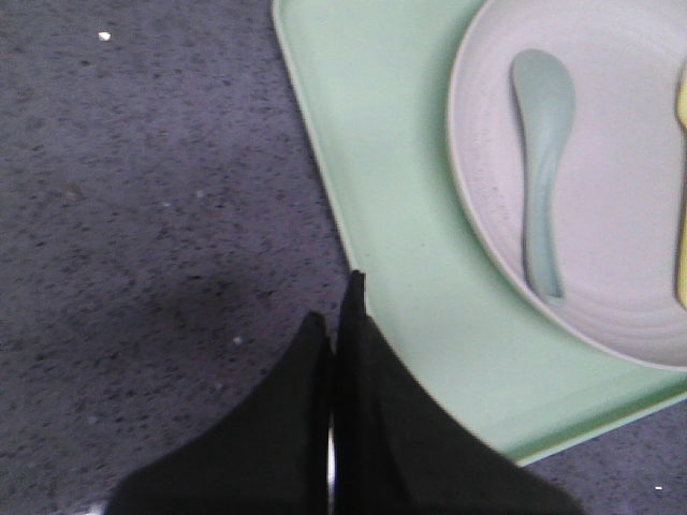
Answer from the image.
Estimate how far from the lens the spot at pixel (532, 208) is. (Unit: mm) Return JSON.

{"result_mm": 272}

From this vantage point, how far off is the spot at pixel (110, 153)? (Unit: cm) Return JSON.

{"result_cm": 23.9}

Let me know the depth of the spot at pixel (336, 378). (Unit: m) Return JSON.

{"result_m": 0.111}

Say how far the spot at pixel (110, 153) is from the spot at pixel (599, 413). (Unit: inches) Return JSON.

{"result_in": 10.4}

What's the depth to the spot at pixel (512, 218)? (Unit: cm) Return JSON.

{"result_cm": 27.1}

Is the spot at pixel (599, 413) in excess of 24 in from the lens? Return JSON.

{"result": false}

